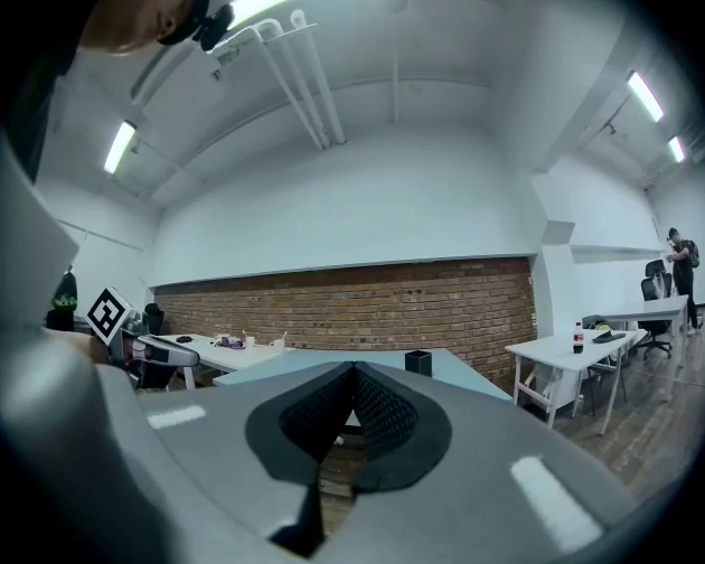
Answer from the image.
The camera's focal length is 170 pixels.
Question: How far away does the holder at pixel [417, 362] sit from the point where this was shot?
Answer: Approx. 62 centimetres.

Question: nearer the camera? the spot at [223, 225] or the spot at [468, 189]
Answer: The spot at [468, 189].

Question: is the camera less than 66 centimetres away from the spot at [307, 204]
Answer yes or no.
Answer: No.

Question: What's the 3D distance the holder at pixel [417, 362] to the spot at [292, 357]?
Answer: Approx. 80 centimetres.

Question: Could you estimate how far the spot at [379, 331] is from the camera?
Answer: Approx. 120 centimetres.

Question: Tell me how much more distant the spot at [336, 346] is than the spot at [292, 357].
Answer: Approx. 21 centimetres.

